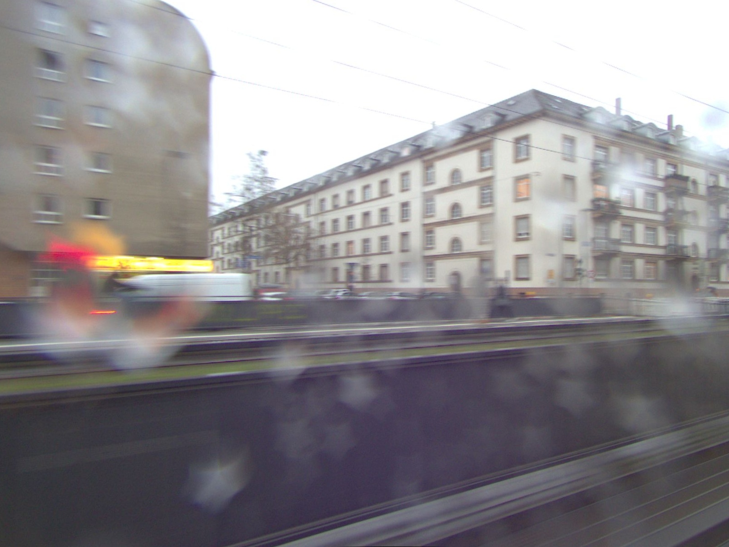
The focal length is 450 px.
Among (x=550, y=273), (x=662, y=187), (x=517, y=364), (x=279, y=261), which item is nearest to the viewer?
(x=517, y=364)

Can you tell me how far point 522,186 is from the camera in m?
36.6

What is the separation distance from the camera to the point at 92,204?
3145 centimetres

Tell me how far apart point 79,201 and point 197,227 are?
6.68 metres

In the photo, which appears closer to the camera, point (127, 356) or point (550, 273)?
point (127, 356)

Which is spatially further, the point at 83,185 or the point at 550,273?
the point at 550,273

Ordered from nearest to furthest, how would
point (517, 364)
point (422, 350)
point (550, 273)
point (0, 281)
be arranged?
point (517, 364) < point (422, 350) < point (0, 281) < point (550, 273)

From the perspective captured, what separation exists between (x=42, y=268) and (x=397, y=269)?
30.9 m

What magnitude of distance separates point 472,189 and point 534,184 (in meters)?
6.50

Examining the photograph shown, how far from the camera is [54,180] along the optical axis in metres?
27.7

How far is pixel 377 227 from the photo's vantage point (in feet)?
173

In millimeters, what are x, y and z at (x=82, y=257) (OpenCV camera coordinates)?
(-17597, -945, 29418)

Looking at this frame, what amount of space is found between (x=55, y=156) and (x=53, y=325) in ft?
80.1

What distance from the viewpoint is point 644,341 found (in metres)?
11.8

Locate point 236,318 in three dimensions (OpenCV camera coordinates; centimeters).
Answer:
(-360, 123, 1299)

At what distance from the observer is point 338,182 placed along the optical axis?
5984 centimetres

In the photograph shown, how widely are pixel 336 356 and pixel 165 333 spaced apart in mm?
4275

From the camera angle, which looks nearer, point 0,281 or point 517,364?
point 517,364

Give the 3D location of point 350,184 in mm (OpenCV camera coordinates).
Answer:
(-1734, -10896, 57581)

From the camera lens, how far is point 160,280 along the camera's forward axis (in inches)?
833

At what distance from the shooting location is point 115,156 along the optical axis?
2914 cm

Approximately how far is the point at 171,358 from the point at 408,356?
5.05m

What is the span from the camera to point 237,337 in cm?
1055
